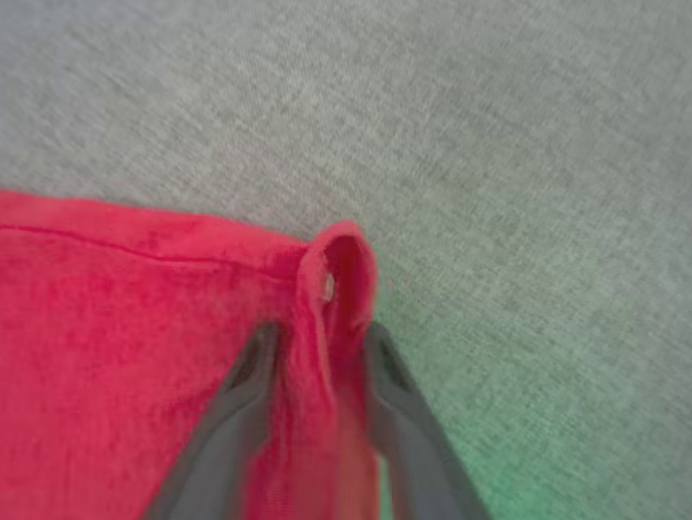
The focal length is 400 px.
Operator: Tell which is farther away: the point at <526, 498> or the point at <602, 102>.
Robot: point at <602, 102>
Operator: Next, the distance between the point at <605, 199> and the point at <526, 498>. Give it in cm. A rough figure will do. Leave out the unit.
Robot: 8
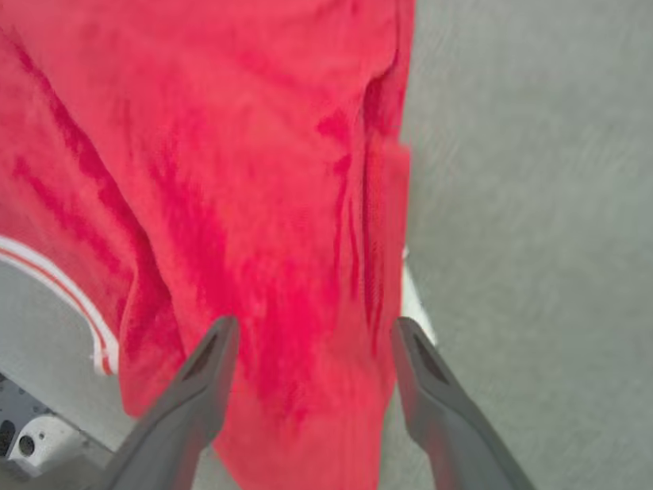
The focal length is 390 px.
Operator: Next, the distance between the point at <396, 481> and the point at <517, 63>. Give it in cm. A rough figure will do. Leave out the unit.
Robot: 20
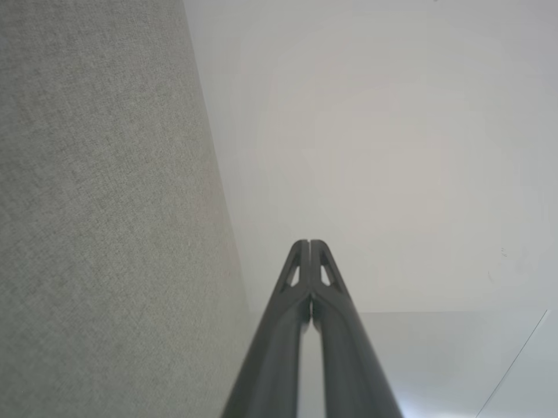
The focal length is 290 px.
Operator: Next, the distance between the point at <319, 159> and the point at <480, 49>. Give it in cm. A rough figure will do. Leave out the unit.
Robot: 33
